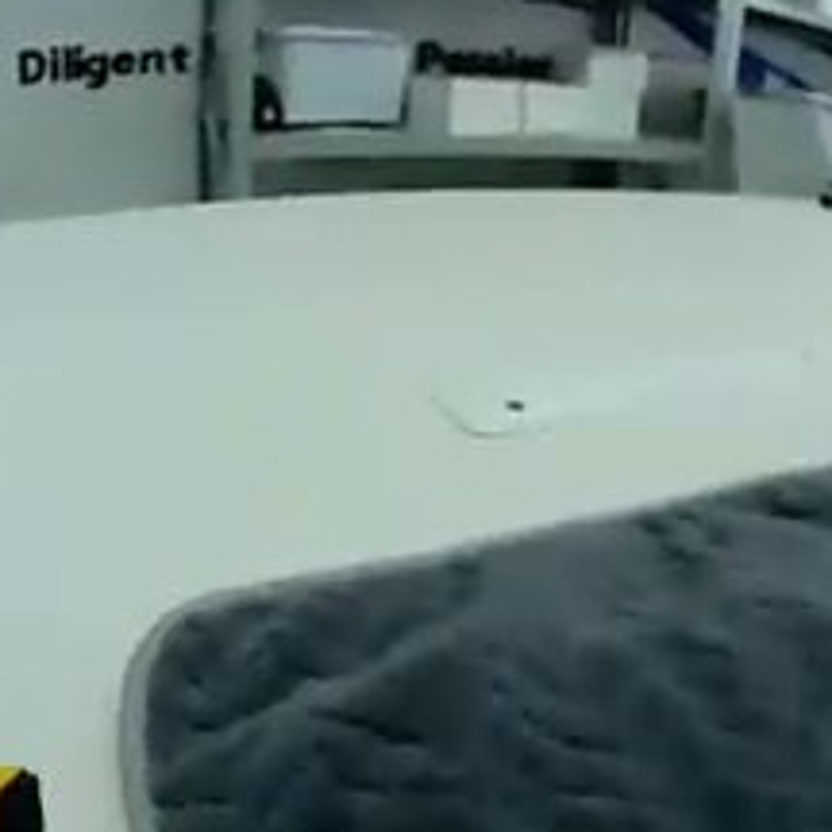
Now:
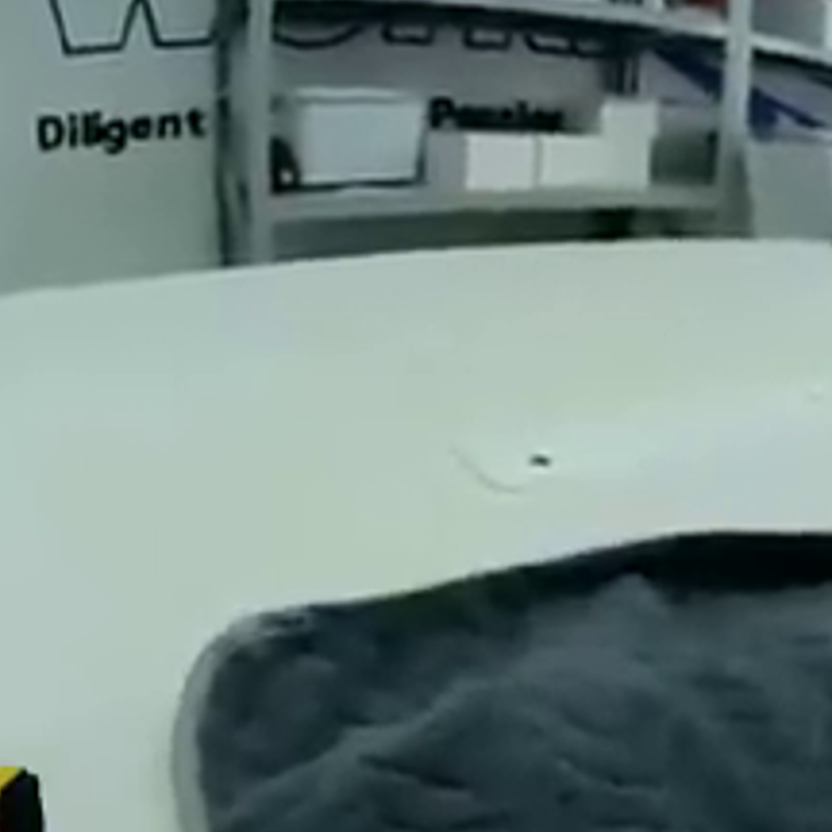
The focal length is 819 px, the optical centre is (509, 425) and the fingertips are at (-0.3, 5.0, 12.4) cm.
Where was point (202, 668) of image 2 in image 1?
[155, 618]
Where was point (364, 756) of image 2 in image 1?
[314, 709]
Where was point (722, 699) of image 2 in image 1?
[692, 663]
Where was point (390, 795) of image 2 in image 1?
[341, 750]
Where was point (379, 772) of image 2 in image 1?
[330, 725]
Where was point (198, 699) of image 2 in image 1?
[149, 650]
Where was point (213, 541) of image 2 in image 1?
[177, 486]
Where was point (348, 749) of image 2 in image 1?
[299, 701]
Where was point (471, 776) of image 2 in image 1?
[428, 731]
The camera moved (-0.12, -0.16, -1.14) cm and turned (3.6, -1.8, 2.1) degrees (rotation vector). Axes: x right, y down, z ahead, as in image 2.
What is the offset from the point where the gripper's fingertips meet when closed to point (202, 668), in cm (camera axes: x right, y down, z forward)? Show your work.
Match in image 1: (155, 618)
Lens distortion: too large to triangulate
Estimated depth ≈ 22.4 cm
Right of the camera ≈ -9.1 cm
Down from the camera ≈ 7.2 cm
From the fingertips = (right, down, depth) - fingertips = (-9.1, 7.2, 22.4) - (-0.3, 5.0, 12.4) = (-8.8, 2.2, 10.0) cm
Is that point where the fingertips would close? no
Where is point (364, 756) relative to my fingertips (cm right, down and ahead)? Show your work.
Match in image 1: (314, 709)
Lens distortion: too large to triangulate
Estimated depth ≈ 20.3 cm
Right of the camera ≈ -3.9 cm
Down from the camera ≈ 8.8 cm
From the fingertips = (right, down, depth) - fingertips = (-3.9, 8.8, 20.3) - (-0.3, 5.0, 12.4) = (-3.6, 3.8, 7.9) cm
Is that point where the fingertips would close? no
